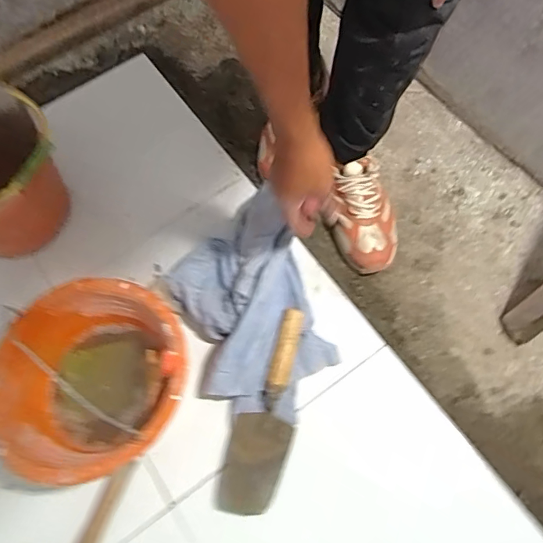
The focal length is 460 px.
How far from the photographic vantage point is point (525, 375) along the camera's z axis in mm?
745

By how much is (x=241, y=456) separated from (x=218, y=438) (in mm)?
50

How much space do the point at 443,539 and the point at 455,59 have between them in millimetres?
808

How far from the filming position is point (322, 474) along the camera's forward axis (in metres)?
0.729

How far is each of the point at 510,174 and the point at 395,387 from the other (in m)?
0.478

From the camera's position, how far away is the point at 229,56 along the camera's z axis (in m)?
1.068

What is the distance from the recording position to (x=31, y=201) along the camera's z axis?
74.1 cm

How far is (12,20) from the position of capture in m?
1.073

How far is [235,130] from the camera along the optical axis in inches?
38.95

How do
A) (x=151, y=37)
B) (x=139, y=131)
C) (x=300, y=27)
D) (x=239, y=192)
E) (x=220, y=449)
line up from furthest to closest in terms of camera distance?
(x=151, y=37), (x=139, y=131), (x=239, y=192), (x=220, y=449), (x=300, y=27)

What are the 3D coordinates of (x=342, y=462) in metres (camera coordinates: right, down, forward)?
(0.113, 0.305, 0.735)

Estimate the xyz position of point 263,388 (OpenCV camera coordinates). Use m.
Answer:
(-0.013, 0.175, 0.684)

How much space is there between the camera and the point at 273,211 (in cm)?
68.5

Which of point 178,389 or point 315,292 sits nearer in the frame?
point 178,389

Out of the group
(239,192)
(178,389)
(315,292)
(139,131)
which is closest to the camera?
(178,389)

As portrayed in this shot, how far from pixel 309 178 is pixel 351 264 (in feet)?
1.064

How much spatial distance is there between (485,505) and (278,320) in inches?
15.50

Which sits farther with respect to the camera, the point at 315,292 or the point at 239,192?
the point at 239,192

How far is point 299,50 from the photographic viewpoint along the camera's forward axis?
0.425 m

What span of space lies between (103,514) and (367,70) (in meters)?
0.708

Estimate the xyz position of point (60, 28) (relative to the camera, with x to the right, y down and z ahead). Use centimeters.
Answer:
(-51.2, -59.0, 111.0)

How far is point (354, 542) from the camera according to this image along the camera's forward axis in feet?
2.257

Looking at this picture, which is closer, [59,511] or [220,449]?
[220,449]
